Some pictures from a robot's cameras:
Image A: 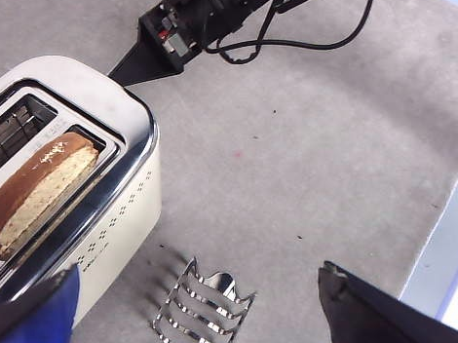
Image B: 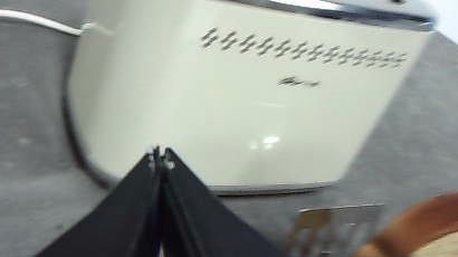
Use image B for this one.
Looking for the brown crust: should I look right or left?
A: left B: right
B
